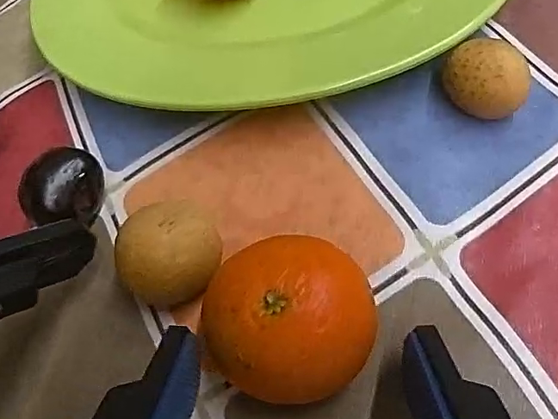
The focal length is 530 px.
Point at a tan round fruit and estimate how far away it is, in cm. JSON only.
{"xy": [170, 240], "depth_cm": 13.1}
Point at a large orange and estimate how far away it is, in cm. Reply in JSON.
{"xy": [290, 318], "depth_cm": 10.9}
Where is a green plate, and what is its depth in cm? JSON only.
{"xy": [132, 38], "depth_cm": 19.0}
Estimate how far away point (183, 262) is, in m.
0.131
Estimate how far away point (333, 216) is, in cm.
15.5
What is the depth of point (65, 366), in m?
0.140
